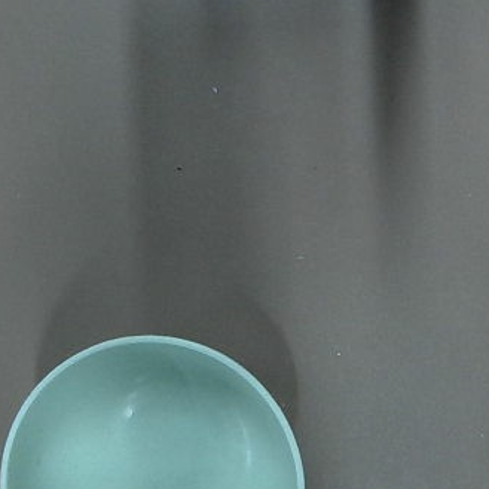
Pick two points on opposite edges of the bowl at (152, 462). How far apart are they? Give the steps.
Actual size ≈ 13.2 cm
Opposite edges: (3, 458), (299, 458)
Size in pixels = 299 - 3 = 296 px
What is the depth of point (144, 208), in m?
0.35
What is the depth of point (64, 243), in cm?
35.8
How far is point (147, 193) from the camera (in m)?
0.35
